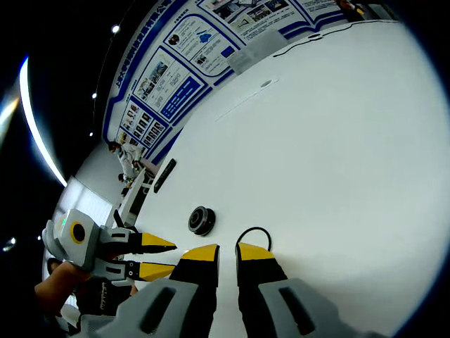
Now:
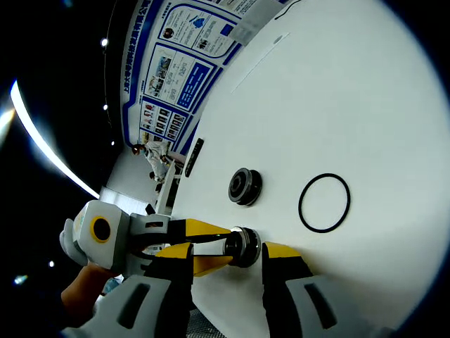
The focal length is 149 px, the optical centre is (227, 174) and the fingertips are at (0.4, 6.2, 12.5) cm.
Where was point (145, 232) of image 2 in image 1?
[111, 241]
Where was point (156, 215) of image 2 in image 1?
[120, 228]
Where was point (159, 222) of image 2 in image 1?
[122, 234]
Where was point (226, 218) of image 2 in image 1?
[183, 238]
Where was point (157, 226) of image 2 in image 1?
[121, 236]
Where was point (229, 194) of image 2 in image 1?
[188, 225]
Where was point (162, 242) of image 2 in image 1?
[127, 252]
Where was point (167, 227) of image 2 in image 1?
[128, 238]
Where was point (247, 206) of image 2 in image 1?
[202, 236]
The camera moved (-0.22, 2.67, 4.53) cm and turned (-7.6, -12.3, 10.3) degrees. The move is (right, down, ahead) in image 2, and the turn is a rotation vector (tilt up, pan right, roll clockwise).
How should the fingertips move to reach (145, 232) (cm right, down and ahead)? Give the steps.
In image 1: (111, 241)
Lens distortion: too large to triangulate
Estimated depth: about 13.9 cm
Right of the camera: about -9.2 cm
Down from the camera: about 6.5 cm
From the fingertips = (right, down, depth) - fingertips = (-9.2, 6.5, 13.9) - (0.4, 6.2, 12.5) = (-9.6, 0.3, 1.4) cm
If I closed now, would that point be between the fingertips? no
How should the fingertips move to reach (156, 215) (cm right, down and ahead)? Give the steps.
In image 1: (120, 228)
Lens distortion: too large to triangulate
Estimated depth: about 16.0 cm
Right of the camera: about -8.6 cm
Down from the camera: about 4.9 cm
From the fingertips = (right, down, depth) - fingertips = (-8.6, 4.9, 16.0) - (0.4, 6.2, 12.5) = (-9.0, -1.3, 3.5) cm
If I closed now, would that point be between the fingertips? no
